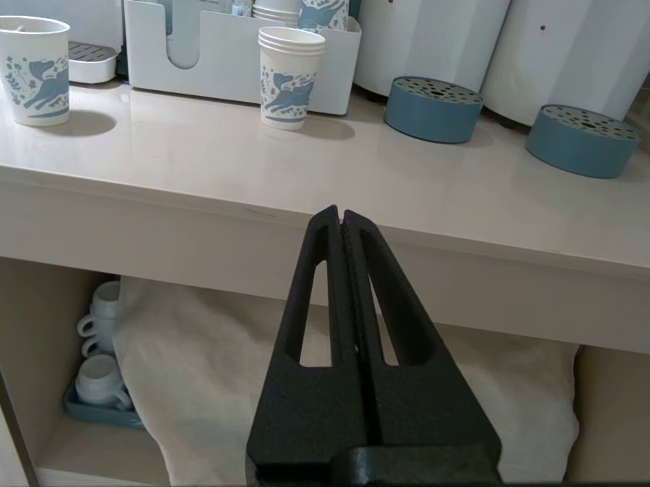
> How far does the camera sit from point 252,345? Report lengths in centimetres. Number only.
68.2
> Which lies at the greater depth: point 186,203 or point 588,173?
point 588,173
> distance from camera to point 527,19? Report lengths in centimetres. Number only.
62.9
